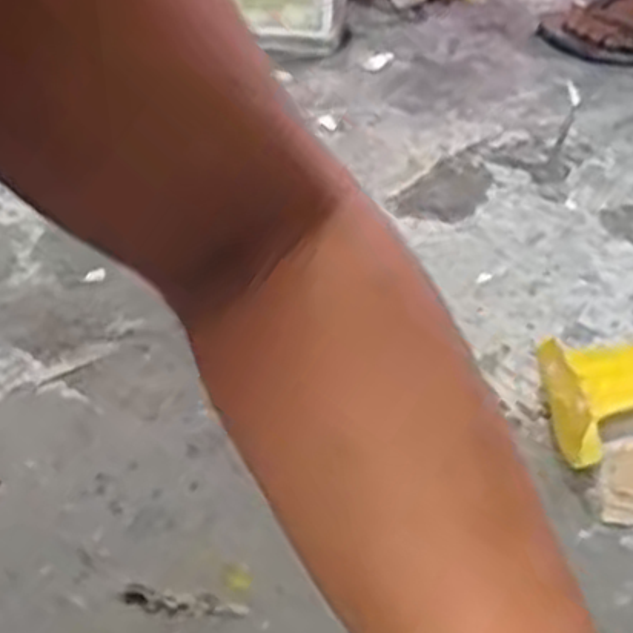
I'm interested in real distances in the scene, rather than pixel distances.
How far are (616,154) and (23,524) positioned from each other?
2.497 feet

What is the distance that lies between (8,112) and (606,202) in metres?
0.963

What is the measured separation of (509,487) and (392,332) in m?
0.054

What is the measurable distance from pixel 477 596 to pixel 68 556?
56.2 cm

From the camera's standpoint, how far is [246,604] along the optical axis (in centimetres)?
75.9

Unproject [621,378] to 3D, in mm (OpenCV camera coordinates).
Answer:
(248, 51, 888)

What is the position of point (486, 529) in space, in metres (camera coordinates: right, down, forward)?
(0.046, 0.057, 0.291)

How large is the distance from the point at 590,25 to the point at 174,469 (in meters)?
0.845

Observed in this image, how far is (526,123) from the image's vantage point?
4.147 feet

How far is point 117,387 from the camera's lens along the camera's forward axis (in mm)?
927

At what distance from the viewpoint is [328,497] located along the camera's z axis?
1.018ft

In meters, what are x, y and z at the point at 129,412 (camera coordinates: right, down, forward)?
(-0.156, 0.080, 0.903)

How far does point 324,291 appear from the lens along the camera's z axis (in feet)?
1.012

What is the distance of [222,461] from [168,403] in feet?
0.265

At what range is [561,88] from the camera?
1.319m

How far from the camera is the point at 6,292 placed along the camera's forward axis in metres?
1.047

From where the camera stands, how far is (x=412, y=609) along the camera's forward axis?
11.60 inches

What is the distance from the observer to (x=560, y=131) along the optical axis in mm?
1248
